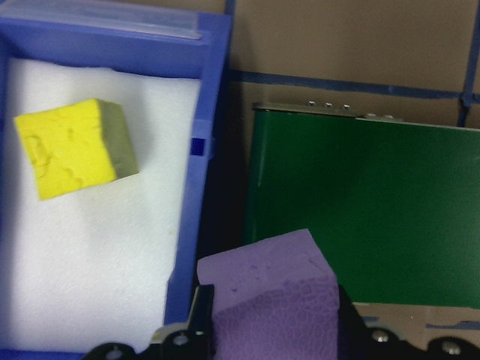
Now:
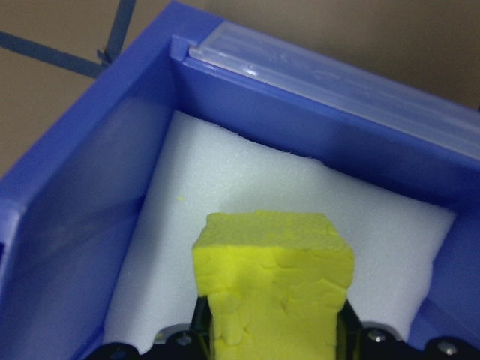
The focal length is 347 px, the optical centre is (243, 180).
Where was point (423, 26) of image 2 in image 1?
out of view
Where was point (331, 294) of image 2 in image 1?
moved
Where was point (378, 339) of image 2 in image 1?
on the gripper
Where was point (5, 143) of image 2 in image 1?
out of view
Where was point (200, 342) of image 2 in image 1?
on the gripper
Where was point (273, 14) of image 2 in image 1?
out of view
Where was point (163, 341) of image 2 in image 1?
on the gripper
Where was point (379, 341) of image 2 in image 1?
on the gripper
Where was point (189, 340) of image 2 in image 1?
on the gripper
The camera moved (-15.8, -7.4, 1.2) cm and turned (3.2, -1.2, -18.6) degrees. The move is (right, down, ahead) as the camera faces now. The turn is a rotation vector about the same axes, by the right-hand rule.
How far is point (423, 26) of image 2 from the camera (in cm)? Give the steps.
Same point in image 1: out of view, so can't triangulate
Depth by eye ≈ 29.9 cm
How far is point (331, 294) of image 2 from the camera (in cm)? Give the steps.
Same point in image 1: it moved, so can't triangulate
Depth by eye ≈ 13.2 cm
